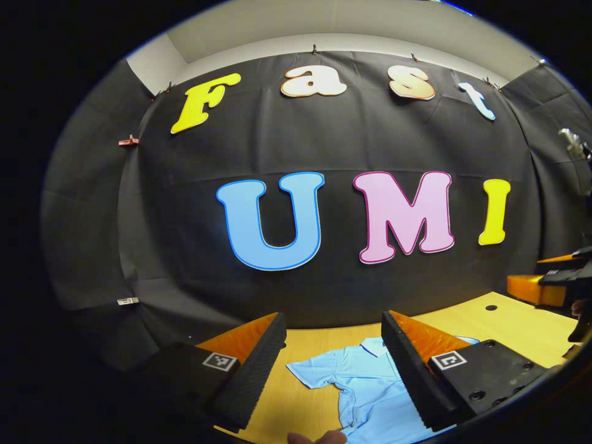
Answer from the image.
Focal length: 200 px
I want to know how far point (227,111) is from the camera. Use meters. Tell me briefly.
I'd say 0.651 m.
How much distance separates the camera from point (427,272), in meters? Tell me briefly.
I'd estimate 0.556 m.
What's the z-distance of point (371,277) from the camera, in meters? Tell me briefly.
0.586 m or so.
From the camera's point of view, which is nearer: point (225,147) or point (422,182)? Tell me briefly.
Point (422,182) is in front.
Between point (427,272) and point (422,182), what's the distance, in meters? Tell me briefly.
I get 0.361 m.
